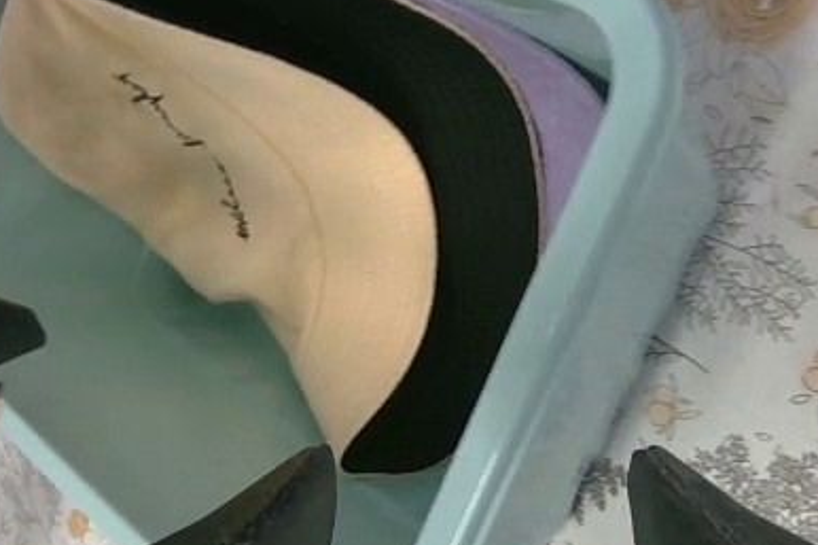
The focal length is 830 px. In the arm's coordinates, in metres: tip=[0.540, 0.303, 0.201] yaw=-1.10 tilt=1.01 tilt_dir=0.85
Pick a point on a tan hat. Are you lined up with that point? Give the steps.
Tan hat: pixel (270, 185)
Where the gripper would land if lowered vertically: (743, 410)
Error right in the image ≈ -0.184 m
Error up in the image ≈ 0.093 m
Image right, in the arm's axes = (cos(yaw), sin(yaw)) = (cos(-1.10), sin(-1.10)) = (0.454, -0.891)
Image up, in the arm's axes = (-sin(yaw), cos(yaw)) = (0.891, 0.454)
Move = error right × image right + error up × image up = -0.184 × (0.454, -0.891) + 0.093 × (0.891, 0.454) = (-0.001, 0.206) m
Target = tip + move = (0.540, 0.303) + (-0.001, 0.206) = (0.539, 0.509) m
Distance to move = √((-0.001)² + 0.206²) = 0.206 m
Lined up (within 0.02 m)? 0.206 ≥ 0.02, so no
